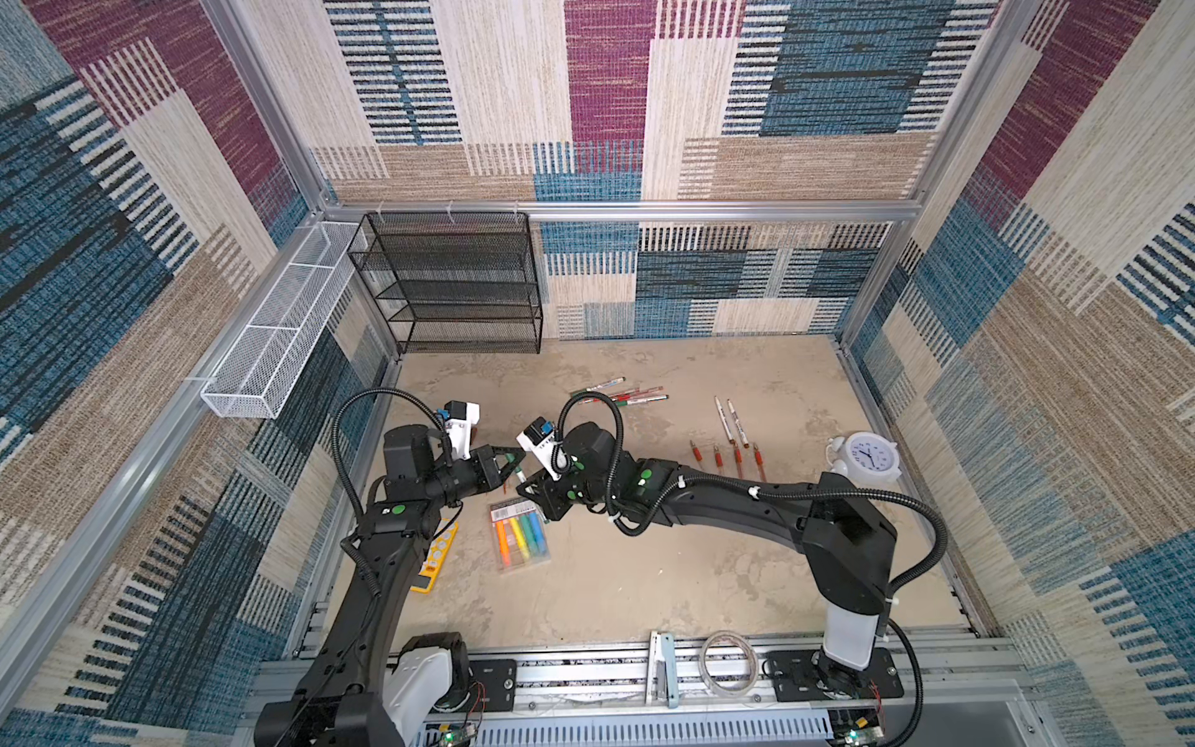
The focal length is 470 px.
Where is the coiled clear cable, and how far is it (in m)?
(734, 634), 0.779 m
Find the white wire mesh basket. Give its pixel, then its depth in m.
(257, 375), 0.719 m
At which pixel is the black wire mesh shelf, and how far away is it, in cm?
(443, 282), 111.3 cm
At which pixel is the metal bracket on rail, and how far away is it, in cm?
(661, 681), 73.4 cm
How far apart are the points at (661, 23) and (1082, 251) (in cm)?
68.0
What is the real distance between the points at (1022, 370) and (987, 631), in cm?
46.7
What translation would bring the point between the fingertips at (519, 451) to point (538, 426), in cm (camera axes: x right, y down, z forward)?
4.4, -4.9, -9.0
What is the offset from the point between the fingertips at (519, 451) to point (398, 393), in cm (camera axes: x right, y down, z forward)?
-15.3, -9.8, -11.5
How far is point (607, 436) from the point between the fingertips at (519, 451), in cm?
22.1
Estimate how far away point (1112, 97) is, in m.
0.60
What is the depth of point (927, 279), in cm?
95.0
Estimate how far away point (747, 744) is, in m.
0.71
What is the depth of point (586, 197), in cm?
95.6
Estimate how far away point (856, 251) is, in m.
1.07
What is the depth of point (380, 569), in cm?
50.7
